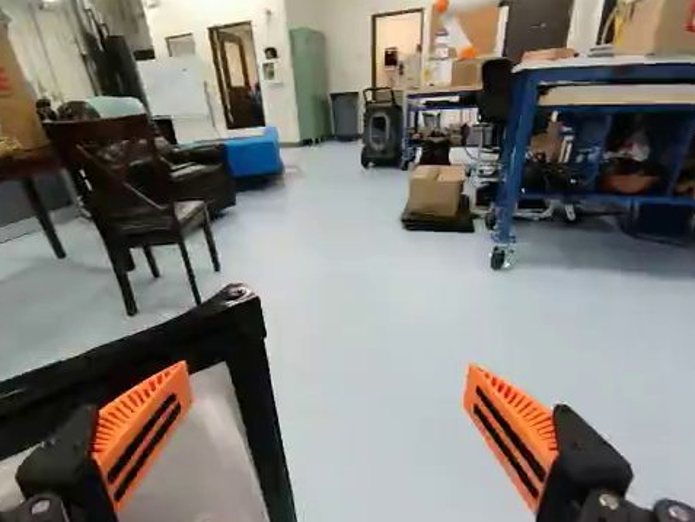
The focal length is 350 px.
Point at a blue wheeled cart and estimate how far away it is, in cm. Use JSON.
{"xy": [590, 88], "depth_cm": 160.5}
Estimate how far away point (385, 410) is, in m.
1.167
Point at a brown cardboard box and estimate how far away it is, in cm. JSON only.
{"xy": [436, 187], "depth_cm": 262.2}
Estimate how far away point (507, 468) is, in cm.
14.2
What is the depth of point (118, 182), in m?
1.475
